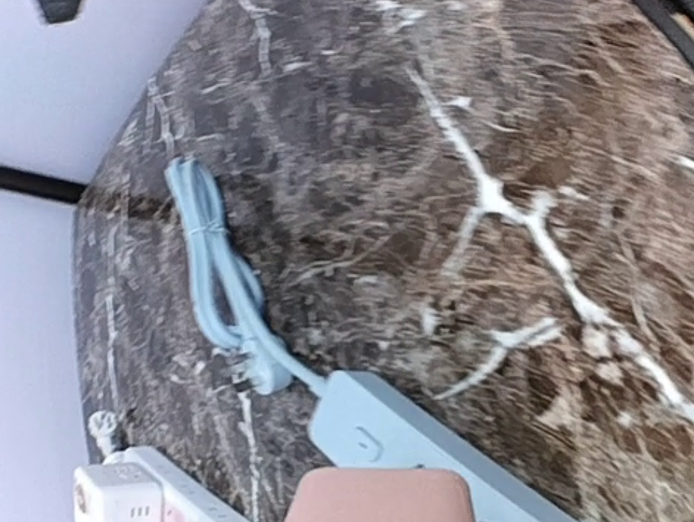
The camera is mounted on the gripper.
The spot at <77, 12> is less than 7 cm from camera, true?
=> no
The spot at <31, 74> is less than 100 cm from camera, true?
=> yes
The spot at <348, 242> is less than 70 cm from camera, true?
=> yes
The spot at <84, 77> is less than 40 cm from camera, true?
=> no
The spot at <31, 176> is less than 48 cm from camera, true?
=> no
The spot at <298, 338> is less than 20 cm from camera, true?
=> no
